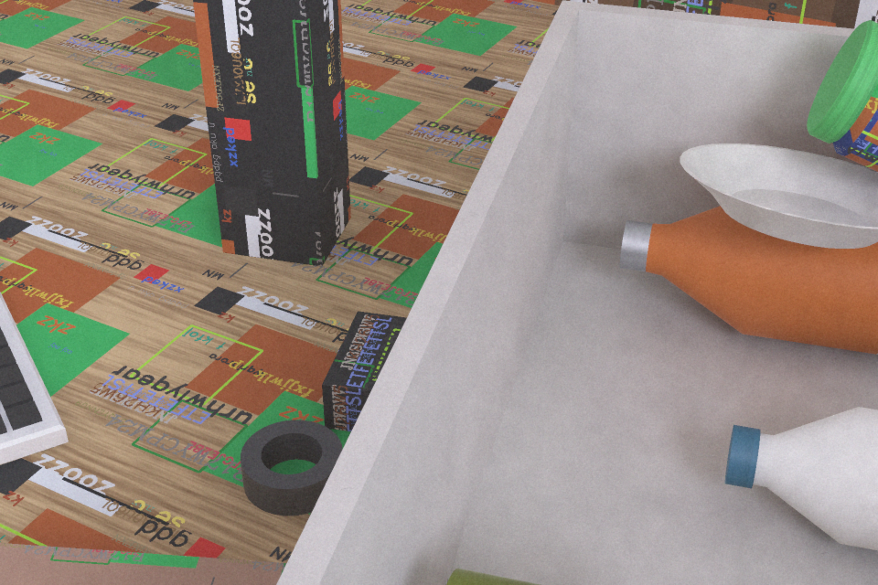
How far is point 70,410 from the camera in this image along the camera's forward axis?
2.300ft

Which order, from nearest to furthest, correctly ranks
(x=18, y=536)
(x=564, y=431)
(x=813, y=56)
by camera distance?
1. (x=18, y=536)
2. (x=564, y=431)
3. (x=813, y=56)

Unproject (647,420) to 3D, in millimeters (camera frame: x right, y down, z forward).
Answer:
(117, 72, 690)

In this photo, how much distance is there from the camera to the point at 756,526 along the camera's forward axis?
623 millimetres

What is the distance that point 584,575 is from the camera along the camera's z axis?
59.6 cm

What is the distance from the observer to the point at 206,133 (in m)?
0.980

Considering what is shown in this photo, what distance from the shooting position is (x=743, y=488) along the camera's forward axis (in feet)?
2.117

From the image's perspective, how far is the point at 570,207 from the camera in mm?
828

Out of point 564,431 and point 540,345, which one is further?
point 540,345

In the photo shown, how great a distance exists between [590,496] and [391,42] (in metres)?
0.606

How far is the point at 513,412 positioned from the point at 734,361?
0.468 feet

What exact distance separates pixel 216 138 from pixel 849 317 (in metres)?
0.401

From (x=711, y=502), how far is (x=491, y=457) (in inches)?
4.63

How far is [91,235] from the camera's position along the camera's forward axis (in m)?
0.856

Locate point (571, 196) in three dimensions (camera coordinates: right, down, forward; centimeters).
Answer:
(8.8, -6.5, 82.2)

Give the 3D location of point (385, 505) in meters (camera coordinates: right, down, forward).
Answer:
(-0.019, 0.077, 0.443)

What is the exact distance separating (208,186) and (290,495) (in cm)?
35.2

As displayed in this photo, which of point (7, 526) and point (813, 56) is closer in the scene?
point (7, 526)

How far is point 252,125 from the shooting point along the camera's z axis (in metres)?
0.773

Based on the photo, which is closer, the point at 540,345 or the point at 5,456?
the point at 5,456

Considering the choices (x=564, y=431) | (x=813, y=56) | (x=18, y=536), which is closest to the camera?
(x=18, y=536)

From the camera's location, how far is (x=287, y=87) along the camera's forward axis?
2.465 feet

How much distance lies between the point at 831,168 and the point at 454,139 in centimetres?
33.6
